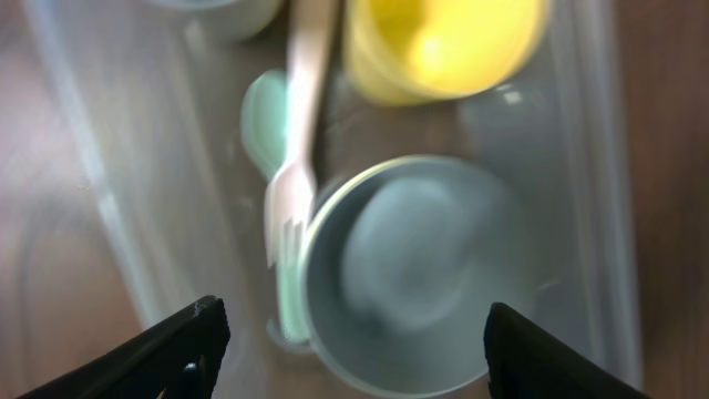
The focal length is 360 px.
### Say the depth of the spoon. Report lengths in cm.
Close to 21 centimeters.

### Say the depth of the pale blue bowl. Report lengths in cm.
Close to 21 centimeters.

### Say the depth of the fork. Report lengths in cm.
Close to 21 centimeters.

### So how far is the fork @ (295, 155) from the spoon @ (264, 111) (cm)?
Roughly 3 centimeters.

